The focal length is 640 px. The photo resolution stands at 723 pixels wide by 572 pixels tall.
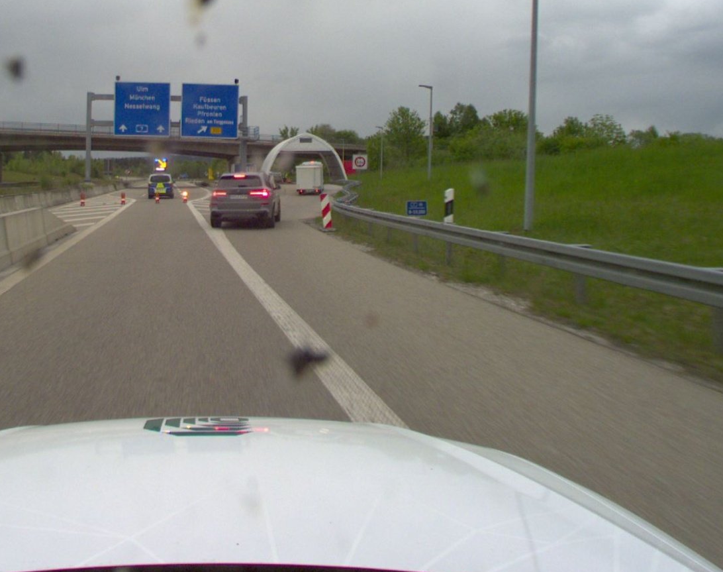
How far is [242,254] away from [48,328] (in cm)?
684

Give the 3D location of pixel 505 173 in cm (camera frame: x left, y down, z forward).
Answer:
(-667, -558, 3424)

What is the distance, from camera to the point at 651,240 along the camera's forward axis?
14495mm

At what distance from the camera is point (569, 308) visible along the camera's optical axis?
26.6 ft

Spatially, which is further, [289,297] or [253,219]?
[253,219]

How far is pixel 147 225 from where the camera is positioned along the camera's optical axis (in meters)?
20.5

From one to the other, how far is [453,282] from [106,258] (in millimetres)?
6354

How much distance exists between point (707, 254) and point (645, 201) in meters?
7.49

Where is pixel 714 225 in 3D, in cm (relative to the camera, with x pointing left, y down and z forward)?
(-653, -131, 1481)

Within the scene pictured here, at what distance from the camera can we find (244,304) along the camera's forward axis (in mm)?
7878

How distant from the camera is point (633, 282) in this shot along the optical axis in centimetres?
730

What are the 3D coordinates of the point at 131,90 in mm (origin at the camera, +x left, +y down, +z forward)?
(20926, -17336, 54402)

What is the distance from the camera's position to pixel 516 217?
1996cm

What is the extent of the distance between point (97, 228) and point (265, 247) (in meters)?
7.62

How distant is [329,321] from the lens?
7.14m

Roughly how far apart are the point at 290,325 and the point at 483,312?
2.31 meters

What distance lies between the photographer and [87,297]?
25.8ft

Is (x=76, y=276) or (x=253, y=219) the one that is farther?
(x=253, y=219)

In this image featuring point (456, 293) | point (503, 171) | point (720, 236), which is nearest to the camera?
point (456, 293)

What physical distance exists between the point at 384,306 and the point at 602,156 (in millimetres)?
26992

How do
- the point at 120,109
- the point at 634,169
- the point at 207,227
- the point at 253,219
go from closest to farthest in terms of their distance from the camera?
1. the point at 253,219
2. the point at 207,227
3. the point at 634,169
4. the point at 120,109

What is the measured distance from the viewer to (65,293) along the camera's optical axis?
317 inches

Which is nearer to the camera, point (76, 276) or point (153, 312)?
point (153, 312)
